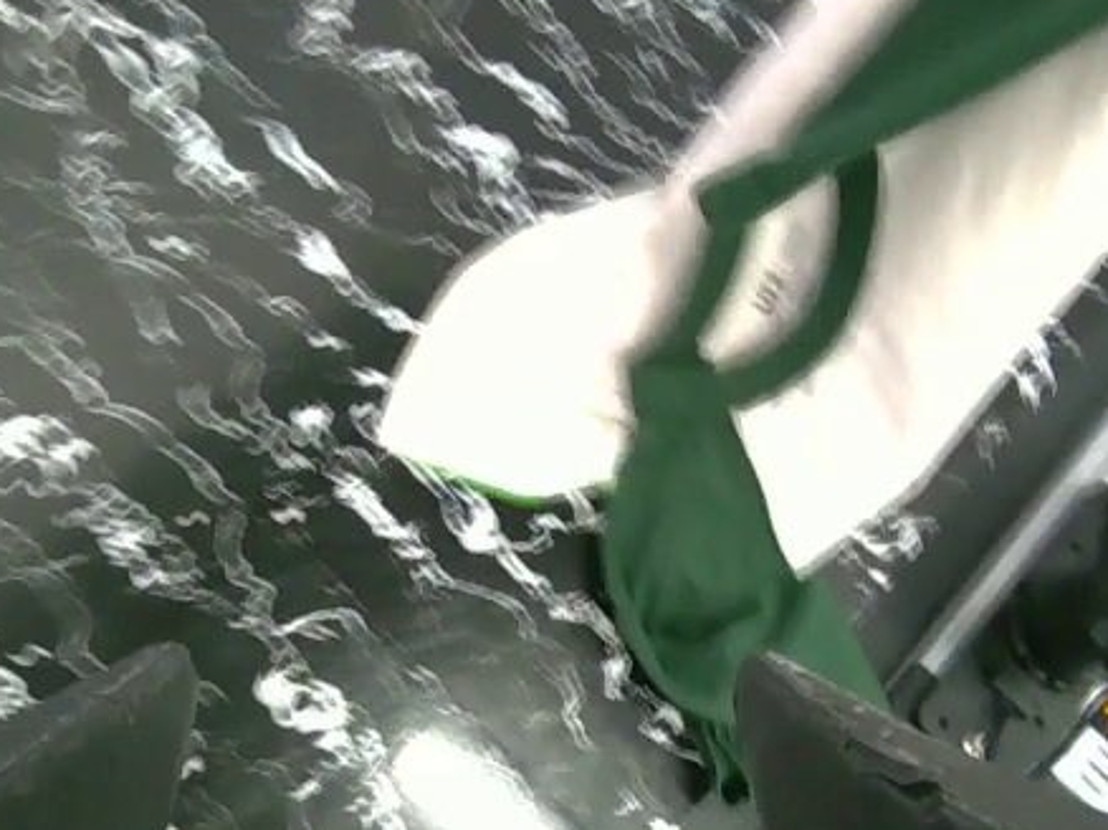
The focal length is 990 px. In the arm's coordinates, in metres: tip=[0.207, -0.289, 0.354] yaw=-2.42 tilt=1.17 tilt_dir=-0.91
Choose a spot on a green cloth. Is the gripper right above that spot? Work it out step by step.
Green cloth: at (707, 590)
Where the gripper would land: (360, 797)
Gap right in the image ~ 0.172 m
Gap up in the image ~ 0.106 m
Image right, in the arm's axes = (cos(yaw), sin(yaw)) = (cos(-2.42), sin(-2.42)) = (-0.751, -0.661)
Image up, in the arm's axes = (-sin(yaw), cos(yaw)) = (0.661, -0.751)
Move = gap right * image right + gap up * image up = 0.172 * (-0.751, -0.661) + 0.106 * (0.661, -0.751) = (-0.059, -0.193) m
Target = tip + move = (0.207, -0.289) + (-0.059, -0.193) = (0.148, -0.482) m
Distance to move = sqrt((-0.059)**2 + (-0.193)**2) = 0.202 m
Lined up (within 0.02 m)? 0.202 >= 0.02, so no
